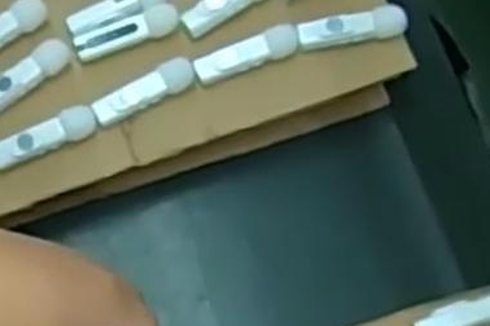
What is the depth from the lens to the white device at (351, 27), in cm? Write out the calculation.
Edge pixels: (298, 40), (406, 17)
True size across the view ~ 6.8 cm
Size in the image = sqrt((406 - 298)**2 + (40 - 17)**2) = 110 px
Focal length ~ 1010 px
Depth = focal length * true size / size in the image = 1010 * 6.8 / 110 = 62.4 cm
